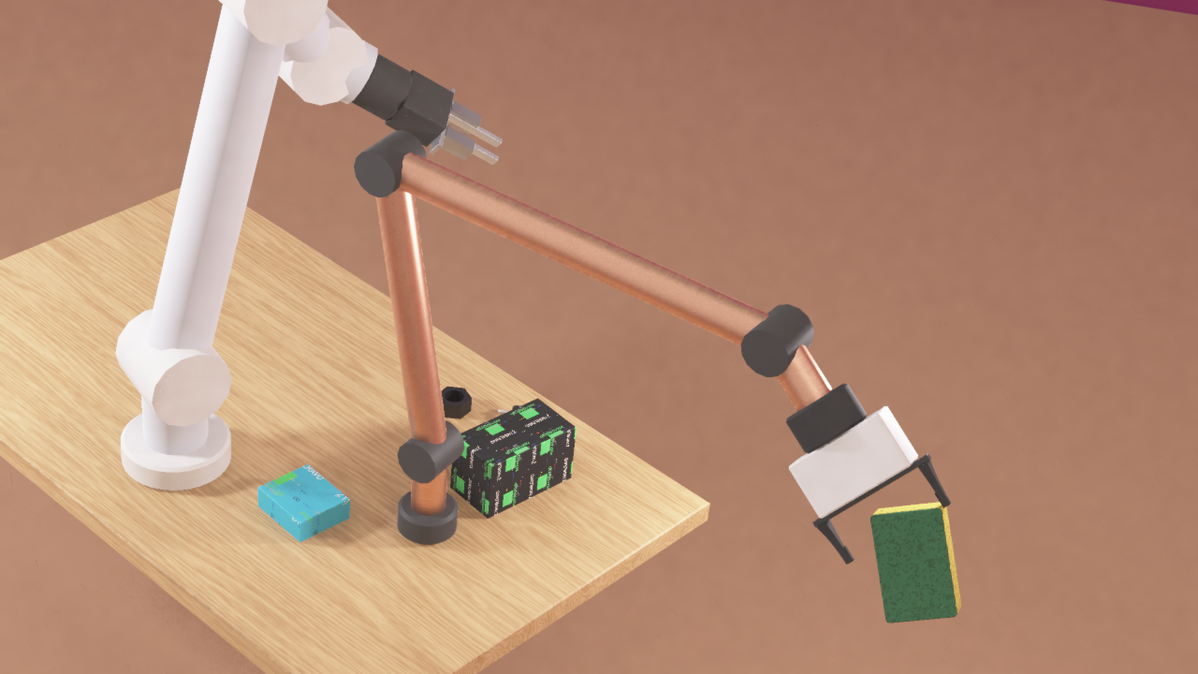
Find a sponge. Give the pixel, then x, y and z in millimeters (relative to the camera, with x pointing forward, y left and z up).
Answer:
[915, 563], at (1993, -308, -219)

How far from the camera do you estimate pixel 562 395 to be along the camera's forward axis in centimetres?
367.5

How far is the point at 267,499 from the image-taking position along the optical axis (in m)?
2.362

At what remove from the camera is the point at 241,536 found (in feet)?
7.674

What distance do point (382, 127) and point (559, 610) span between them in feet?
7.428

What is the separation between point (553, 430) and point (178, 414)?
43.5cm

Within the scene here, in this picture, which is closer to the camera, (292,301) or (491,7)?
(292,301)

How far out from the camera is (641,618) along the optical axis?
3.218 m

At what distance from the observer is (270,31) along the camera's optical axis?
6.986ft

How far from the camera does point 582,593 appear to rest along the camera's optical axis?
2330 millimetres

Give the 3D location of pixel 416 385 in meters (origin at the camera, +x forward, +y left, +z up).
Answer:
(2.252, 0.201, -0.053)

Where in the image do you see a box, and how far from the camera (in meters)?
(303, 503), 2.352 meters

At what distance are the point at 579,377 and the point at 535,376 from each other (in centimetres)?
8.0

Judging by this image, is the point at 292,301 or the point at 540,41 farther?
the point at 540,41

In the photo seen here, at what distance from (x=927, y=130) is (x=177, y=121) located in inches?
65.00

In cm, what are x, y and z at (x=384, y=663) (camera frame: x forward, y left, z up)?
(219.5, 23.0, -34.9)

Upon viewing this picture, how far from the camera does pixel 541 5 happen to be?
194.99 inches

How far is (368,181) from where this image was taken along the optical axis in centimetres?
213.2

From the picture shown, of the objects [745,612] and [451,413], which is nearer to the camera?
[451,413]
